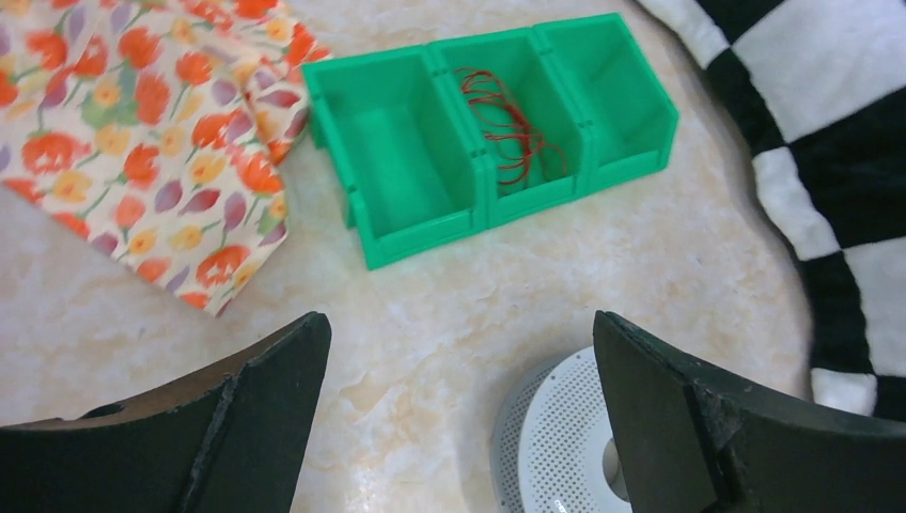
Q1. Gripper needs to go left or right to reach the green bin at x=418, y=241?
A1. left

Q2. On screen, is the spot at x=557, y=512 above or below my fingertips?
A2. below

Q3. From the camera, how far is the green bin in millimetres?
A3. 419 millimetres

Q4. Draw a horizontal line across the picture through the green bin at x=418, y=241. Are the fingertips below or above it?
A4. below

